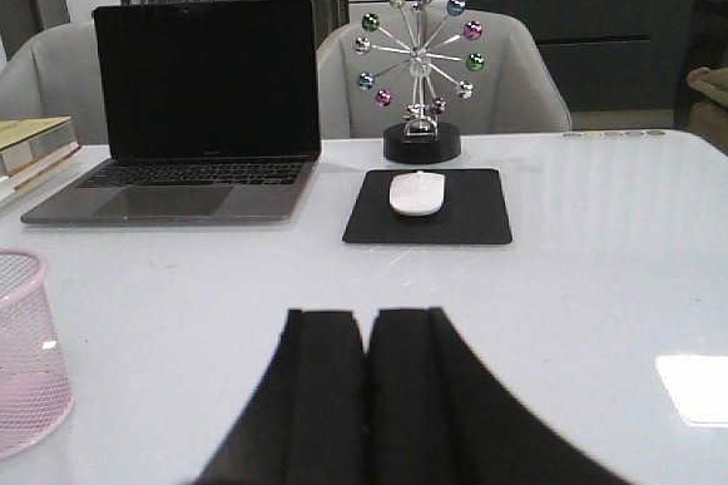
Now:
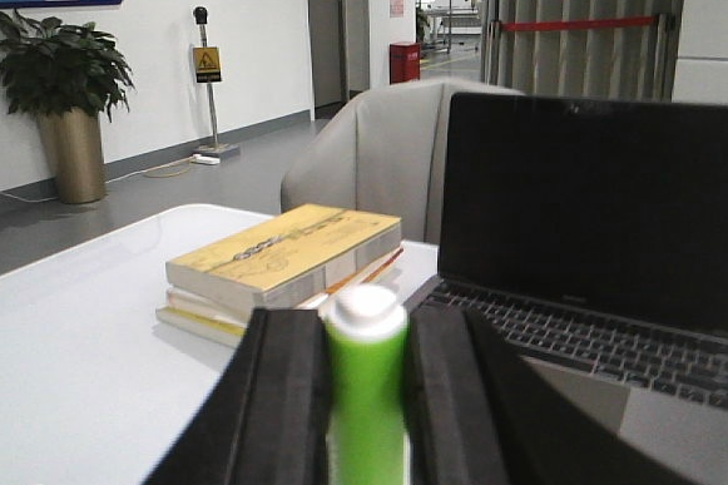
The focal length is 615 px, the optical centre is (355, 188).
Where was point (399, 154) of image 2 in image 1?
[83, 86]
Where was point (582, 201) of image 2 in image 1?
[201, 79]
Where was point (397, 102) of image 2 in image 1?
[73, 40]
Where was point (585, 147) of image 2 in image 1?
[195, 39]
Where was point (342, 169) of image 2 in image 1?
[29, 106]
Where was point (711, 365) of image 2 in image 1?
[288, 167]
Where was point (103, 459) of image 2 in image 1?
out of view
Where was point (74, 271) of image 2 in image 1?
out of view
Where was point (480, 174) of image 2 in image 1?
[127, 71]
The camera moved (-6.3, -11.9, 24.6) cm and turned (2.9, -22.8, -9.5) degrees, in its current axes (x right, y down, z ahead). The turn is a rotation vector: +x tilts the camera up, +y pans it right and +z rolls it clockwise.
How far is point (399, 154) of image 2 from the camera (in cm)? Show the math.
In image 1: (83, 86)
Lens distortion: small
With the camera's turn undone = (83, 86) rotated by (-2.9, 22.8, 9.5) degrees = (359, 105)
Parallax in y = 105 − 154 = -49 px
Pixels from centre = 105 − 188 = -83 px
Depth = (focal length × move down − pixels from centre × move ahead) ÷ parallax = (615 × (-11.9) − (-83) × 24.6) ÷ (-49) = (-7318.5 − (-2041.8)) ÷ (-49) = -5276.7 ÷ (-49) = 107.7 cm
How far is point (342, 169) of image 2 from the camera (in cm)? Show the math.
In image 1: (29, 106)
Lens distortion: small
With the camera's turn undone = (29, 106) rotated by (-2.9, 22.8, 9.5) degrees = (313, 117)
Parallax in y = 117 − 169 = -52 px
Pixels from centre = 117 − 188 = -71 px
Depth = (focal length × move down − pixels from centre × move ahead) ÷ parallax = (615 × (-11.9) − (-71) × 24.6) ÷ (-52) = (-7318.5 − (-1746.6)) ÷ (-52) = -5571.9 ÷ (-52) = 107.2 cm
